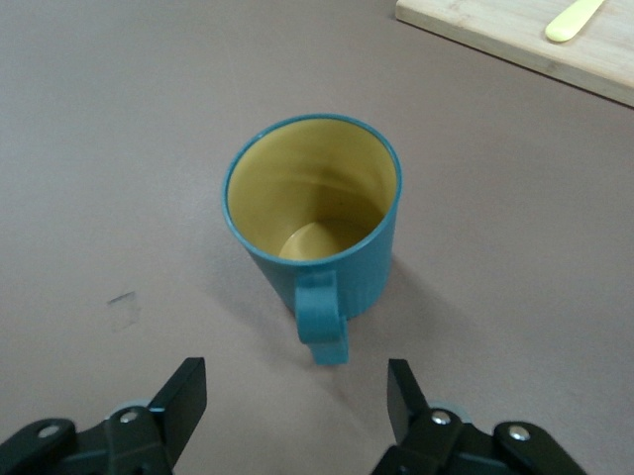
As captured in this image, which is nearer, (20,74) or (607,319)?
(607,319)

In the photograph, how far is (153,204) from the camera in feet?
0.986

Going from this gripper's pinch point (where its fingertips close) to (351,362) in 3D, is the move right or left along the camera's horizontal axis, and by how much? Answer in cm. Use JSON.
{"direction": "right", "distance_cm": 2.9}

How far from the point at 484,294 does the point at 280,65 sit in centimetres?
27.4

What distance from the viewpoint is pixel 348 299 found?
0.199 meters

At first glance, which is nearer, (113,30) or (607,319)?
(607,319)

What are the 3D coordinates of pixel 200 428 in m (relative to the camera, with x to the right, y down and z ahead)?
(-0.068, 0.107, 0.218)

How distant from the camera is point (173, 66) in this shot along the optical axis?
15.02 inches

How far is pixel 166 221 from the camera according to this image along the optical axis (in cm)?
29.1

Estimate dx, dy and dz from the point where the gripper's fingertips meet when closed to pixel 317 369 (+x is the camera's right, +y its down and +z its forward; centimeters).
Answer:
(0.9, 1.3, 6.2)

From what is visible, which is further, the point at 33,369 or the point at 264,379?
the point at 33,369

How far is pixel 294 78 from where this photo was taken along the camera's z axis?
0.351 metres

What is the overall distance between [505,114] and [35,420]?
15.29 inches

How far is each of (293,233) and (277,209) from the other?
37 mm

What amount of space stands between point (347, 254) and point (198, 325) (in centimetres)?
14.0

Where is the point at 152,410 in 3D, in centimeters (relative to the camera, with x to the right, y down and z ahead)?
(-5.1, 5.1, 11.6)

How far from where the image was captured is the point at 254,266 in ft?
0.867

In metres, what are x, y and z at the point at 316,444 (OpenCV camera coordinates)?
(-0.002, 0.111, 0.208)

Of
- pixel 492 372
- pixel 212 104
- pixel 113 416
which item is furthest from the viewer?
pixel 212 104

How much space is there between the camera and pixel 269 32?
0.390 metres

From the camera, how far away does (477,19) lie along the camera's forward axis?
13.18 inches

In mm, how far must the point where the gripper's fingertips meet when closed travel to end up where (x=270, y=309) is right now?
88

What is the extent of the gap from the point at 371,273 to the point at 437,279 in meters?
0.077

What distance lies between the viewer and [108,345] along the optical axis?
249 mm

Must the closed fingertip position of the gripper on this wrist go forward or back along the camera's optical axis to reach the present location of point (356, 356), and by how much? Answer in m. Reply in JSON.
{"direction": "forward", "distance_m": 0.063}

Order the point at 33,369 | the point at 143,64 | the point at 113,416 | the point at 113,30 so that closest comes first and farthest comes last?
the point at 113,416 < the point at 33,369 < the point at 143,64 < the point at 113,30

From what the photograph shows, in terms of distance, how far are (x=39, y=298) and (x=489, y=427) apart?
30.5cm
